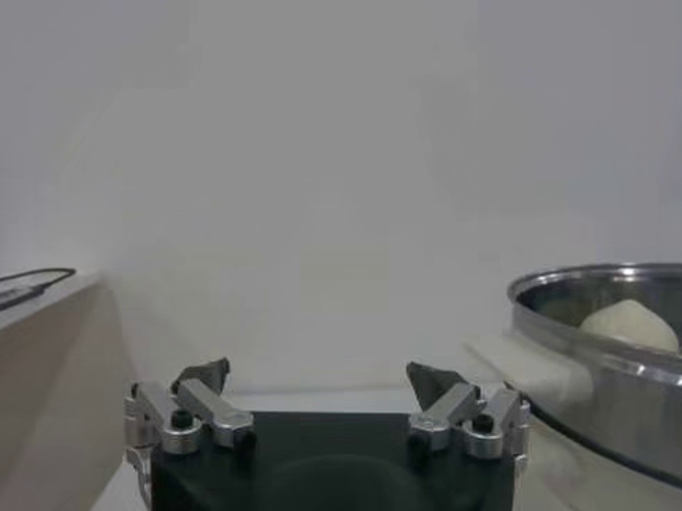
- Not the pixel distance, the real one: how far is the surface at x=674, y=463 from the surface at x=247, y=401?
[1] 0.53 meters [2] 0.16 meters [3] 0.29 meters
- [1] 0.53 meters
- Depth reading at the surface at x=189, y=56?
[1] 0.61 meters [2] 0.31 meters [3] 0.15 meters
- [1] 0.61 meters
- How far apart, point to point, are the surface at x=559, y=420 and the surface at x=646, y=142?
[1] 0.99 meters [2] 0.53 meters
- [2] 0.53 meters
